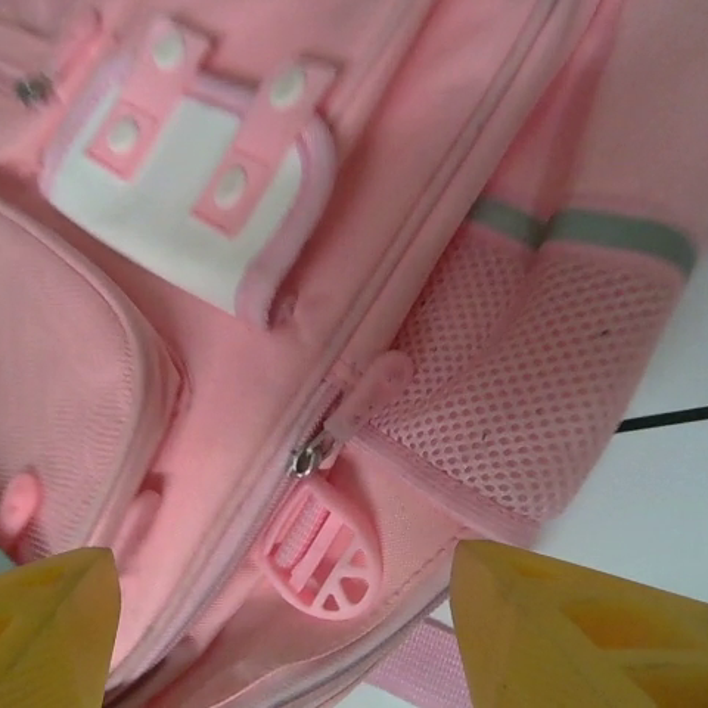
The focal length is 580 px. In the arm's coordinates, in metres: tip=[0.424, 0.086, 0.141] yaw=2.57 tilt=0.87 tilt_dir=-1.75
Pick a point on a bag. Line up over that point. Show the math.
Bag: at (278, 298)
Going straight down, the gripper lands at: (391, 565)
Gap right in the image ≈ -0.021 m
Gap up in the image ≈ 0.072 m
Image right, in the arm's axes = (cos(yaw), sin(yaw)) = (cos(2.57), sin(2.57)) = (-0.841, 0.541)
Image up, in the arm's axes = (-sin(yaw), cos(yaw)) = (-0.541, -0.841)
Move = gap right × image right + gap up × image up = -0.021 × (-0.841, 0.541) + 0.072 × (-0.541, -0.841) = (-0.021, -0.072) m
New position = tip + move = (0.424, 0.086) + (-0.021, -0.072) = (0.403, 0.014) m
Length of the move = √((-0.021)² + (-0.072)²) = 0.075 m
Lined up before moving (within 0.02 m)? 0.075 ≥ 0.02, so no
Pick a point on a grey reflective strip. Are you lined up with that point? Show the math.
Grey reflective strip: at (618, 232)
Going straight down, the gripper lands at: (391, 565)
Gap right in the image ≈ 0.066 m
Gap up in the image ≈ 0.077 m
Image right, in the arm's axes = (cos(yaw), sin(yaw)) = (cos(2.57), sin(2.57)) = (-0.841, 0.541)
Image up, in the arm's axes = (-sin(yaw), cos(yaw)) = (-0.541, -0.841)
Move = gap right × image right + gap up × image up = 0.066 × (-0.841, 0.541) + 0.077 × (-0.541, -0.841) = (-0.097, -0.029) m
New position = tip + move = (0.424, 0.086) + (-0.097, -0.029) = (0.327, 0.057) m
Length of the move = √((-0.097)² + (-0.029)²) = 0.101 m
Lined up (within 0.02 m)? 0.101 ≥ 0.02, so no
